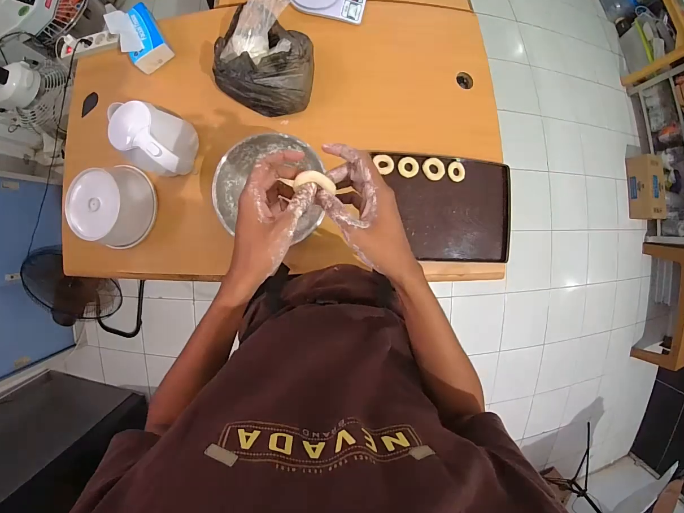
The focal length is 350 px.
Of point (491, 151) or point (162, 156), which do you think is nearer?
point (162, 156)

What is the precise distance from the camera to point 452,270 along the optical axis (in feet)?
2.64

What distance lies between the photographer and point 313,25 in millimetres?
725

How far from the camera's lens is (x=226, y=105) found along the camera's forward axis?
0.76m

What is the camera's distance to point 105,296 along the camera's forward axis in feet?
4.46

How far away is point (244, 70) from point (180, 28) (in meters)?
0.32

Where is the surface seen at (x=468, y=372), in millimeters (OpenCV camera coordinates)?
(170, 149, 417)

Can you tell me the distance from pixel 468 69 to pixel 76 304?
171.2 centimetres

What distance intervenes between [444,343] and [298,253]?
46.7cm

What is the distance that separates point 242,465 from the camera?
206mm

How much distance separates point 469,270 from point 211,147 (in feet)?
2.24

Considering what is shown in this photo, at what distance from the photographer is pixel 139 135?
539mm

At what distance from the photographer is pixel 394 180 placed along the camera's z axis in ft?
2.57

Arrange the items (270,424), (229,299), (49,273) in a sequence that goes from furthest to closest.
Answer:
(49,273) → (229,299) → (270,424)

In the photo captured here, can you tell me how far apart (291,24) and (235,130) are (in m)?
0.31

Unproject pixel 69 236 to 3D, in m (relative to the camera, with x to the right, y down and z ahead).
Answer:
(-0.728, -0.047, 0.727)

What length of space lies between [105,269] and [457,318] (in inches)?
56.66

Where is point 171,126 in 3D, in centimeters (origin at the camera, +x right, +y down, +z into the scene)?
(-34.0, -26.8, 61.0)

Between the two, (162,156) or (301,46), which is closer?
(162,156)

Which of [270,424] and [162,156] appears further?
[162,156]

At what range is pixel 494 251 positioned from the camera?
0.81 meters

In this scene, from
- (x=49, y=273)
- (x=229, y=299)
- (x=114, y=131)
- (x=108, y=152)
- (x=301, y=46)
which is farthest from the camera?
(x=49, y=273)

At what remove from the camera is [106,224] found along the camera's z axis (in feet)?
2.07
